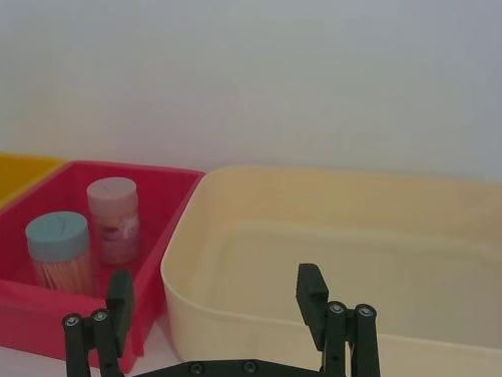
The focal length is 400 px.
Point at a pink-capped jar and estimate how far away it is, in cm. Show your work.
Pixel: (112, 197)
Opposite edges: (109, 177), (122, 262)
Apparent span = √((122 - 109)² + (262 - 177)²) = 86 px
Physical span ≈ 8.7 cm
Depth = focal length · physical span / apparent span = 400 · 8.7 / 86 = 40.5 cm
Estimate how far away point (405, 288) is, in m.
0.37
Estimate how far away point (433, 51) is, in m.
0.37
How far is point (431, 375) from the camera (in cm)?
22.3
